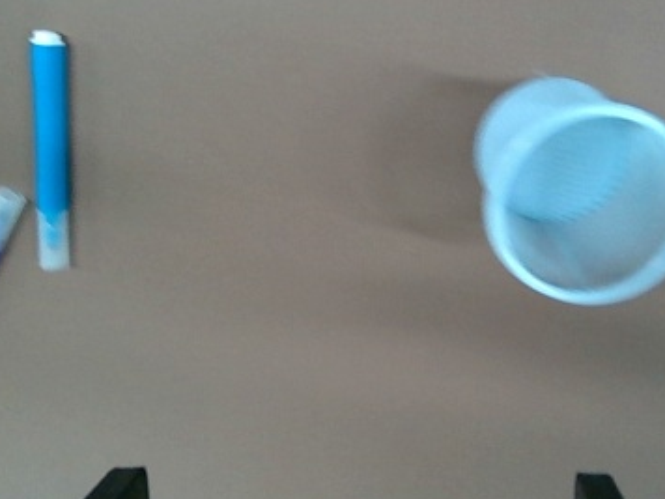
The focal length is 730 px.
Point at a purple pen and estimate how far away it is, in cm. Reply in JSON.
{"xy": [4, 210], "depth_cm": 40.1}
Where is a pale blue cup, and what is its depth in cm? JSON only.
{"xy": [593, 185], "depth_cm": 40.1}
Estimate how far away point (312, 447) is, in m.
0.462
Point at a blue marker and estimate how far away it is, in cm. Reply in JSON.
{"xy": [49, 51], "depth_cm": 36.9}
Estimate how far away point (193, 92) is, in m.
0.386
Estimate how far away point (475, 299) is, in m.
0.427
